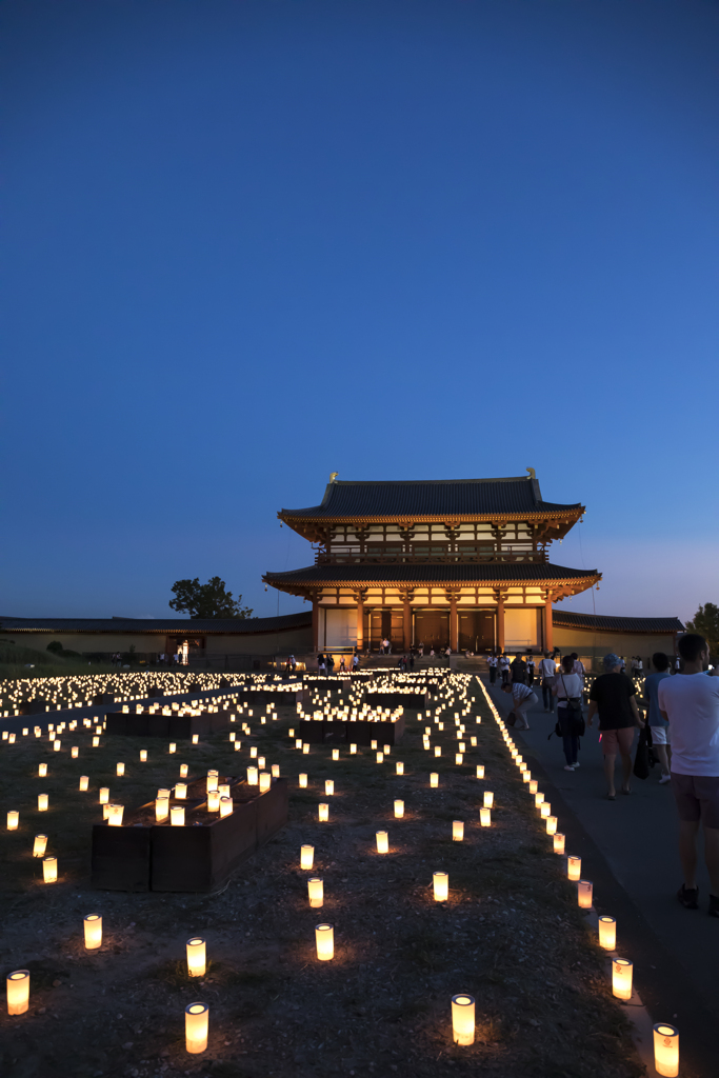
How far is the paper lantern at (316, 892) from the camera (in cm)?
392.2
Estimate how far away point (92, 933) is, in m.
3.359
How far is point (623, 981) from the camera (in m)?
2.916
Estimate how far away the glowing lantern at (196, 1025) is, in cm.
249.6
